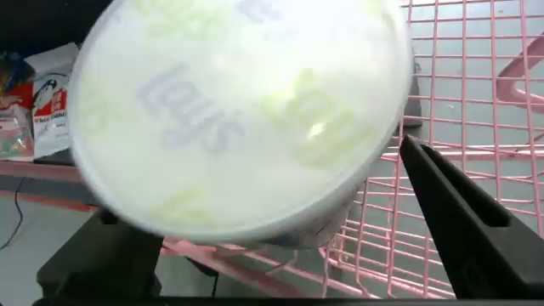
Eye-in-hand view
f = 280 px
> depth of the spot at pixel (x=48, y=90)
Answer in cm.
about 55.4 cm
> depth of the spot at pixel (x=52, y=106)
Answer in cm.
about 54.2 cm
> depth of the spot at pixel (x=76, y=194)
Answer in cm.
about 108.7 cm
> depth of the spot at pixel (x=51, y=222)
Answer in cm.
about 120.8 cm
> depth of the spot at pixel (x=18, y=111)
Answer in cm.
about 56.9 cm
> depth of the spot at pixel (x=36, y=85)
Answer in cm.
about 57.5 cm
